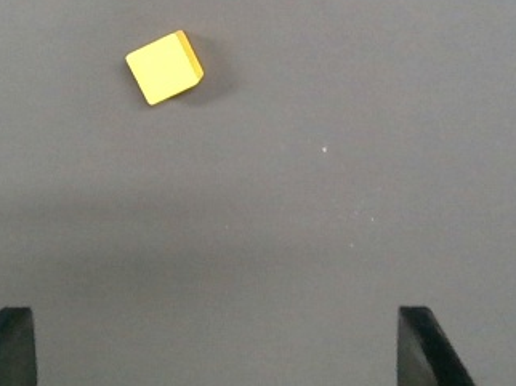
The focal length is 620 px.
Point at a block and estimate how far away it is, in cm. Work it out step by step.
Location: (164, 68)
Edges: (137, 83), (196, 53)
Span in the image = √((196 - 137)² + (83 - 53)²) = 66 px
Actual span ≈ 5.9 cm
Distance = focal length · actual span / span in the image = 620 · 5.9 / 66 = 55.4 cm
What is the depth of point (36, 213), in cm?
63.1
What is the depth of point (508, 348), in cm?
63.9
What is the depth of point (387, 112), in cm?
59.9
